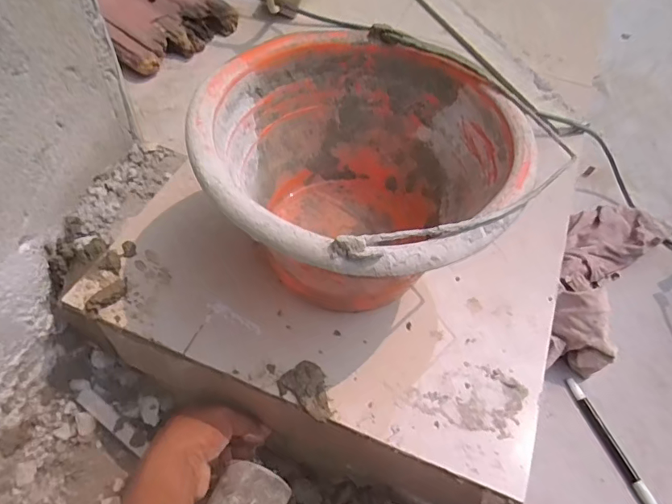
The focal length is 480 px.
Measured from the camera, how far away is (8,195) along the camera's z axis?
40.6cm

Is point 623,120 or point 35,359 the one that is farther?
point 623,120

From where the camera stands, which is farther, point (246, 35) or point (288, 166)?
point (246, 35)

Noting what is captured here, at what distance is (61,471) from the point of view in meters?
0.49

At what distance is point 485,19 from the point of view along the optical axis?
0.74 meters

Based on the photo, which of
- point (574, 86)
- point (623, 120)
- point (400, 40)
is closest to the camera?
point (400, 40)

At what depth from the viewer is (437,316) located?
45.0 centimetres

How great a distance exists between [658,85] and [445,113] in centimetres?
64.4

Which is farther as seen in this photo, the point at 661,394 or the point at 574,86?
the point at 574,86

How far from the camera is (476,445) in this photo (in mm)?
386

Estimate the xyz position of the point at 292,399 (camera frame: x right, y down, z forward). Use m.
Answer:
(-0.036, 0.123, 0.397)

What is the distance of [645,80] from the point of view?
846mm

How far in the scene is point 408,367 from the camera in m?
0.42

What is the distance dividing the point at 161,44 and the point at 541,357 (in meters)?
0.57

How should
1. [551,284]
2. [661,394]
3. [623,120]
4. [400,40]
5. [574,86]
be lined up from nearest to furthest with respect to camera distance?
[400,40] → [551,284] → [661,394] → [574,86] → [623,120]

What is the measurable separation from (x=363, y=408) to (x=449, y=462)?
78mm

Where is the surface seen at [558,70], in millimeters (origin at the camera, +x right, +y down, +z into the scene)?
(317, -259, 678)

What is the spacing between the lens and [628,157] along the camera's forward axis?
29.35 inches

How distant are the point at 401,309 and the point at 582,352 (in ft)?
0.68

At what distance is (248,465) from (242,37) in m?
0.56

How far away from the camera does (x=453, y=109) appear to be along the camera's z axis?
42.4 centimetres

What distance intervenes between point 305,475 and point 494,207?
1.147 feet

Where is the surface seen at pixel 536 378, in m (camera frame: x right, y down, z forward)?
(0.177, 0.112, 0.420)
